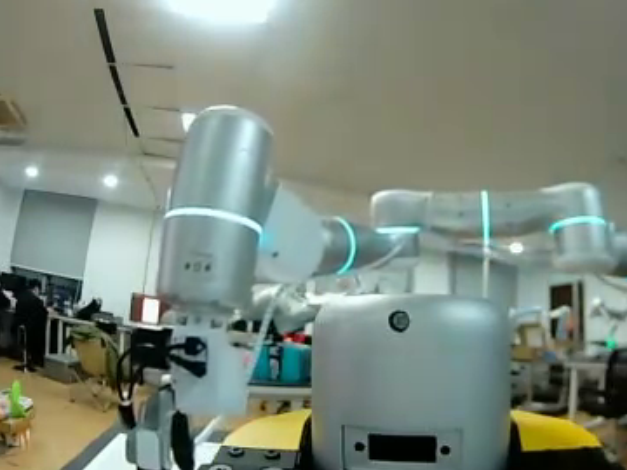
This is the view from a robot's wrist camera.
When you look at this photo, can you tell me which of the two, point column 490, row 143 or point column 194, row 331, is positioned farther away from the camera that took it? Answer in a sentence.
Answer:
Measured from the camera, the farther of point column 490, row 143 and point column 194, row 331 is point column 490, row 143.
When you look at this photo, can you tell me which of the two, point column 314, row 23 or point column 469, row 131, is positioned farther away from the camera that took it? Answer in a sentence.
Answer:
Measured from the camera, the farther of point column 314, row 23 and point column 469, row 131 is point column 469, row 131.
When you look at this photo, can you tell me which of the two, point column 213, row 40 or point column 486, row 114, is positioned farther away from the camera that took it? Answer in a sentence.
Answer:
Measured from the camera, the farther of point column 213, row 40 and point column 486, row 114 is point column 486, row 114.
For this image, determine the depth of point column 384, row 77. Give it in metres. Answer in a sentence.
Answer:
The z-distance from the camera to point column 384, row 77 is 2.32 m.
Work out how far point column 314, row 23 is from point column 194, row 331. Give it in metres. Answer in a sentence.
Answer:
The actual distance between point column 314, row 23 and point column 194, row 331 is close to 2.10 m.
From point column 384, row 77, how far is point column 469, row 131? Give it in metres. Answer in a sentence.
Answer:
The distance from point column 384, row 77 to point column 469, row 131 is 0.93 m.
